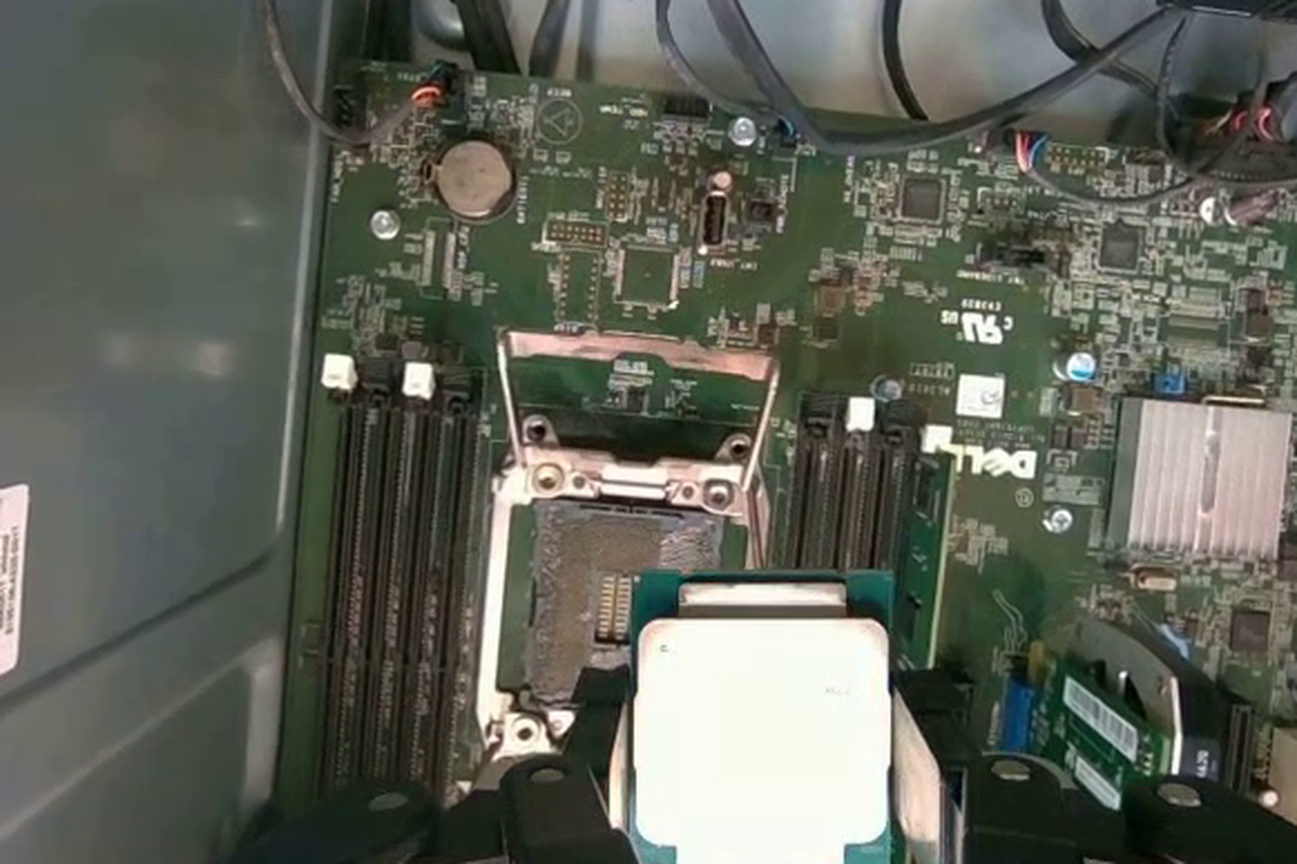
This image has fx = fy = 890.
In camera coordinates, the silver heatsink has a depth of 0.25 metres.
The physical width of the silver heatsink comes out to 0.05 metres.
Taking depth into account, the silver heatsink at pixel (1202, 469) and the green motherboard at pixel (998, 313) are 0.07 metres apart.
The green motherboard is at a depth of 0.25 metres.
